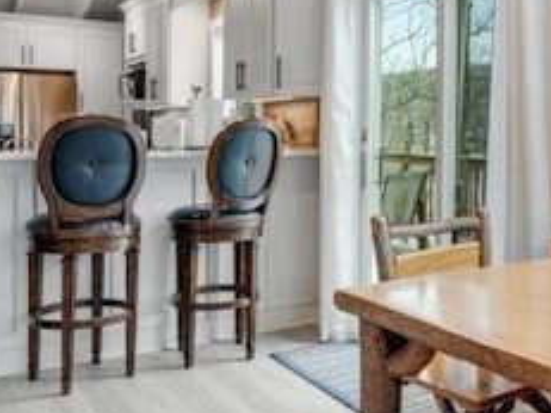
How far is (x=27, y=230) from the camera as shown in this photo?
151 inches

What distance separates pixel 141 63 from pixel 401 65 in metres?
3.89

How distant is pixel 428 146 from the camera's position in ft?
13.5

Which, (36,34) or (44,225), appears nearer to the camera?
(44,225)

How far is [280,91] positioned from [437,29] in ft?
3.71

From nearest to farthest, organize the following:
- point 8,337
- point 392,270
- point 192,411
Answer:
1. point 392,270
2. point 192,411
3. point 8,337

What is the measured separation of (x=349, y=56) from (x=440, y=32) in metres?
0.64

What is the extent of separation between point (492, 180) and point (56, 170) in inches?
75.4

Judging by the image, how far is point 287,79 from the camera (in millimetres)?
4595

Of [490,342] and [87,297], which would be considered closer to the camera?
[490,342]

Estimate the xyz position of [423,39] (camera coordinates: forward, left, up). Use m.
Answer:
(4.08, -0.84, 0.95)

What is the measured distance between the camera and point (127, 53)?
26.9 ft

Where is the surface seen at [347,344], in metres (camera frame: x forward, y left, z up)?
(4.17, -0.41, -0.75)

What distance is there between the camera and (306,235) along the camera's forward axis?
4.64 metres

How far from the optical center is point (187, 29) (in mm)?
6764

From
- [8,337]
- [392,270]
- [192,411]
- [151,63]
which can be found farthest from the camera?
[151,63]

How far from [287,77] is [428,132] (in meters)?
1.00

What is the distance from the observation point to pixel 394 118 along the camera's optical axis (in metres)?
4.39

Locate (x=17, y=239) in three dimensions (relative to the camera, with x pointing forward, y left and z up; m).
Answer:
(3.97, 1.19, -0.14)

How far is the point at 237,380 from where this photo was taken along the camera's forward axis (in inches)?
145

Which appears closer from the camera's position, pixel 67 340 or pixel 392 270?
pixel 392 270

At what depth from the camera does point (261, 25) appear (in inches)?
188

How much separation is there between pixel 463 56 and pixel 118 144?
176 cm
